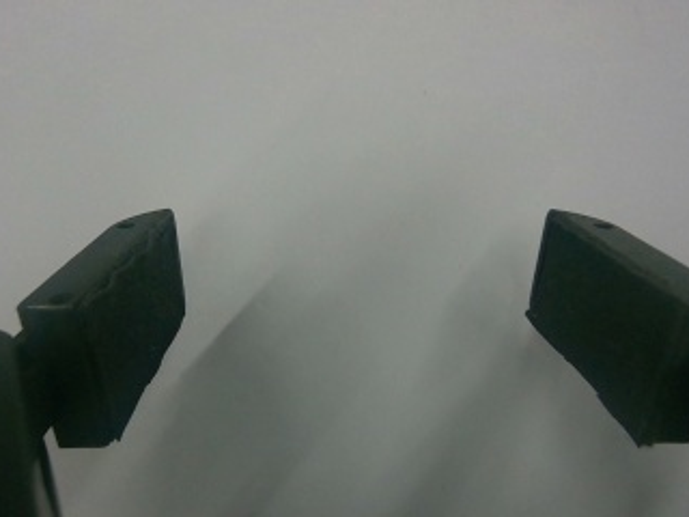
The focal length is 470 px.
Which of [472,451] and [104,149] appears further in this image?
[104,149]

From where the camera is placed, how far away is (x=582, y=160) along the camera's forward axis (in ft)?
0.440

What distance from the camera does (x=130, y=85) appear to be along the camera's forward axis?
0.501ft

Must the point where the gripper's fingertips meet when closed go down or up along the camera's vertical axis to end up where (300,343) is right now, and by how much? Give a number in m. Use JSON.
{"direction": "down", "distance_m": 0.025}

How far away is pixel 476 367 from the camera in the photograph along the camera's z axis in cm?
10.7

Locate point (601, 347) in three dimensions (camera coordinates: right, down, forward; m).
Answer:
(0.044, 0.015, 0.081)

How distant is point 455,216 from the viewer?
4.97 inches

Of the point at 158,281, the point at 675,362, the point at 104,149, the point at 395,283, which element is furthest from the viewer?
the point at 104,149

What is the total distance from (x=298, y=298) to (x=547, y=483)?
0.067 meters

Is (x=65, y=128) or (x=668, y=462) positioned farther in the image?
(x=65, y=128)

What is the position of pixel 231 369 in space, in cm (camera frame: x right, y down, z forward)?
(-2.6, 2.6, 10.8)

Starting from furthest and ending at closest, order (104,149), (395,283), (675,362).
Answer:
(104,149) → (395,283) → (675,362)

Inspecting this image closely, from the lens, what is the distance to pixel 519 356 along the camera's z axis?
108 mm

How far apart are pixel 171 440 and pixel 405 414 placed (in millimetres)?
52

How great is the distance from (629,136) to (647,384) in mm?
93

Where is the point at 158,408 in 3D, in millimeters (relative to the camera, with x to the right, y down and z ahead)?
(-42, 34, 104)

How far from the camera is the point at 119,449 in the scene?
0.328 feet

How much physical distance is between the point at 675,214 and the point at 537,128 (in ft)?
0.141

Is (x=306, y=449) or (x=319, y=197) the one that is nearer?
(x=306, y=449)

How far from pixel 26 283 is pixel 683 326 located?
14.1cm

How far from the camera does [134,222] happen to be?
3.67 inches

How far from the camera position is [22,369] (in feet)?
0.202

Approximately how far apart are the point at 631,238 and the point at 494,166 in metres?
0.055

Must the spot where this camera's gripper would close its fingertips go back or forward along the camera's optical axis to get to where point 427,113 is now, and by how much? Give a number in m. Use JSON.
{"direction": "forward", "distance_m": 0.036}

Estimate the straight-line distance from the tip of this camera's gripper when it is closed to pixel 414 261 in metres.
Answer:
0.021

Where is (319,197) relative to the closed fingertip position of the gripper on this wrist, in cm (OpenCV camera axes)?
(-0.8, -1.2, 2.2)

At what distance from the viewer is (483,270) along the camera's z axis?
119 mm
